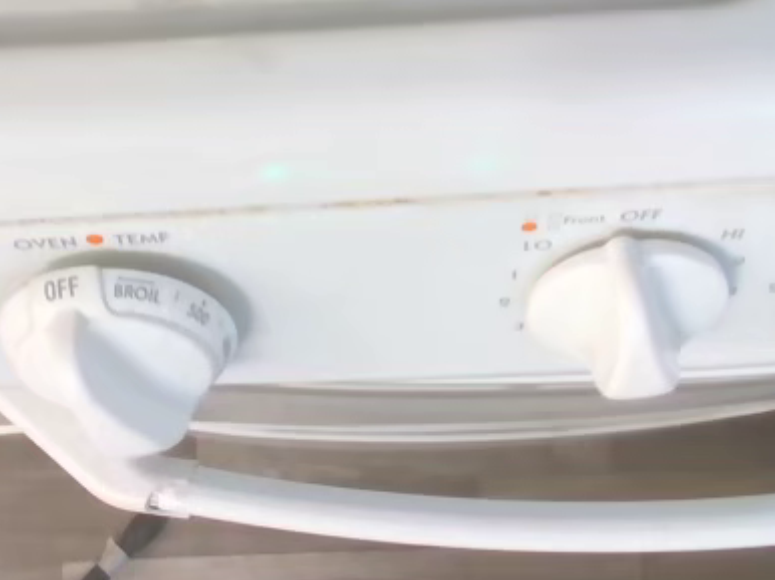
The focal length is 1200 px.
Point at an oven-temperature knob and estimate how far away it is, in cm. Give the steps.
Position in the image: (119, 336)
Edge pixels: (21, 289), (202, 400)
Size in pixels = √((202 − 21)² + (400 − 289)²) = 212 px
Actual size ≈ 5.5 cm
Distance from the camera = focal length × actual size / size in pixels = 1200 × 5.5 / 212 = 31.1 cm
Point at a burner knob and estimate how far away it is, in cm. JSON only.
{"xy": [631, 318], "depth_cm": 28.7}
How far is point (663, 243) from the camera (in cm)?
29.2
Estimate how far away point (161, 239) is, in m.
0.292
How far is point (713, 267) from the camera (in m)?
0.297
